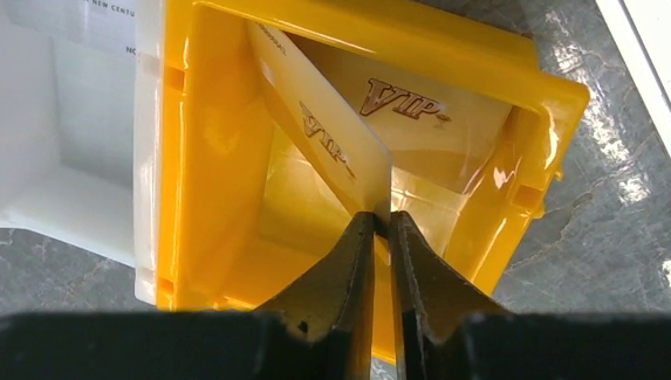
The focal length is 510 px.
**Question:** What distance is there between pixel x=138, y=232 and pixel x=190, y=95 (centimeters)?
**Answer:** It's about 6.5 cm.

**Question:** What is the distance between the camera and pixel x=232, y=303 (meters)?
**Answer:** Roughly 0.255 m from the viewpoint.

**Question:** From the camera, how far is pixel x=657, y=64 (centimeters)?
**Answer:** Depth: 18.1 cm.

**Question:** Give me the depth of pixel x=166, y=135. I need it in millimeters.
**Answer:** Somewhere near 169 mm.

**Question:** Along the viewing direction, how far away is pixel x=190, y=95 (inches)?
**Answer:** The camera is 6.3 in from pixel x=190, y=95.

